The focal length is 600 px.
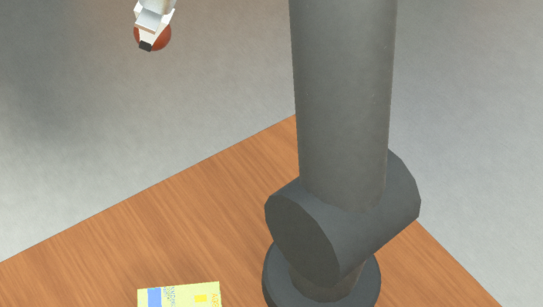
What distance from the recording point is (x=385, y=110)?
0.460 meters

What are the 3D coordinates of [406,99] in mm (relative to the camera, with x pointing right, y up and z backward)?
(440, 175, -1986)

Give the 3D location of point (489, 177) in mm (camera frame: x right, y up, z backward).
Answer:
(650, -70, -1810)

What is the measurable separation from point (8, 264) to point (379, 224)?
1.360 ft

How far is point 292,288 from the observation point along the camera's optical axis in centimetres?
63.7

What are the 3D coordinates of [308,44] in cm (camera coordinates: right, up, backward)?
(2.6, 7.5, -41.6)

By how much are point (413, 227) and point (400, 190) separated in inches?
8.75

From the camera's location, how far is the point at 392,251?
717 mm

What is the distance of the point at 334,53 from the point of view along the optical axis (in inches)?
16.15

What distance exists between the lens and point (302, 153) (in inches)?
19.47

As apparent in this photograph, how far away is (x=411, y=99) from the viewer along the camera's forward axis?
1990 millimetres

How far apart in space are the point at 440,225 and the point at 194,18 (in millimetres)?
1112

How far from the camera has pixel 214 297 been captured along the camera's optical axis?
63.2 centimetres

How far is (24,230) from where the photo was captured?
156.6cm

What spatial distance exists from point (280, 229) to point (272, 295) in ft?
0.360

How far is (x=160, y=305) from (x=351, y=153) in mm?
283

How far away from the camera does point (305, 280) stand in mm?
609

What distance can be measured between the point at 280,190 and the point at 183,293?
17.9cm
